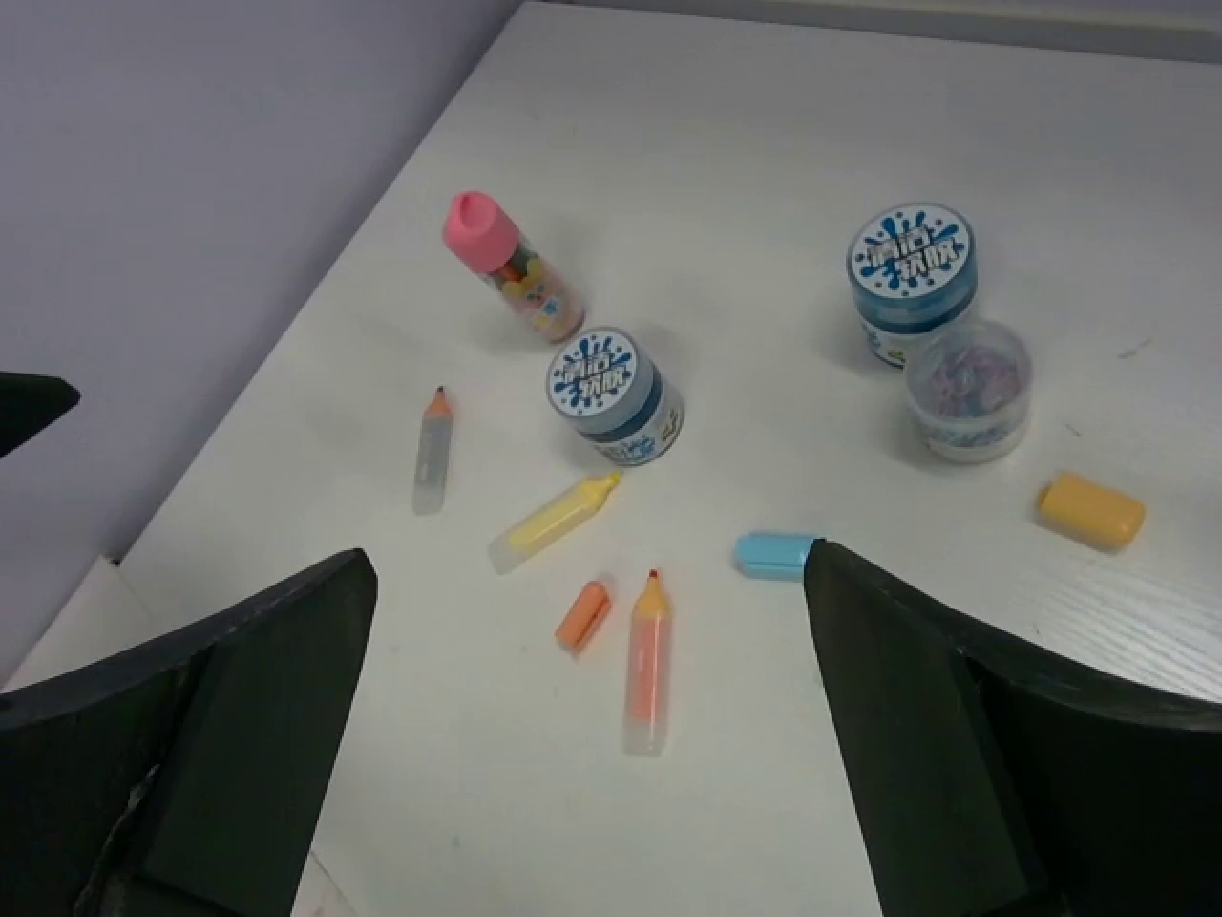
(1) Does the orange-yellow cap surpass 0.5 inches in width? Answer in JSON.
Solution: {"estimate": true}
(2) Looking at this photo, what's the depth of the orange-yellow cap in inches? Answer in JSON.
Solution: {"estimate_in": 13.8}
